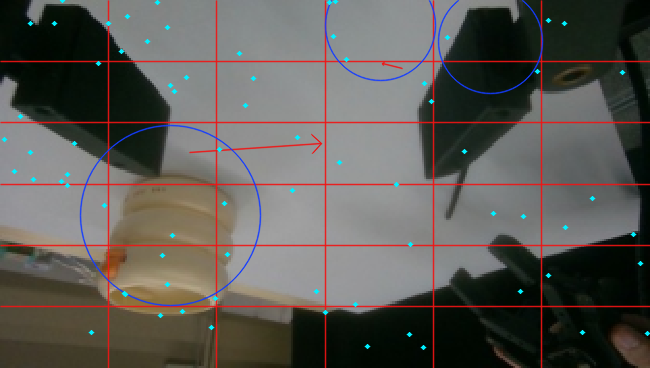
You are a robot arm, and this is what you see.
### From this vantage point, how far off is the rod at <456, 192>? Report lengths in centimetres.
34.1

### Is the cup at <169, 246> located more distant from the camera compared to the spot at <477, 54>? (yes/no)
yes

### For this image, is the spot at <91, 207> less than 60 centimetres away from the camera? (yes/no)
yes

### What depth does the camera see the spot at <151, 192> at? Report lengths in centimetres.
28.4

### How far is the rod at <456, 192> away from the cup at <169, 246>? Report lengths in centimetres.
27.1

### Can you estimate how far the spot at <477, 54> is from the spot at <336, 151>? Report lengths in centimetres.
22.2

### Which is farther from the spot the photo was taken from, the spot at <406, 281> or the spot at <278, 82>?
spot at <406, 281>

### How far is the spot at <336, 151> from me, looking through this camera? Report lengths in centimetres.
28.7

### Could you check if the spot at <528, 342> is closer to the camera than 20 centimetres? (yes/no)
no

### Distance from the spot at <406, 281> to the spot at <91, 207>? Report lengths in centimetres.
44.6

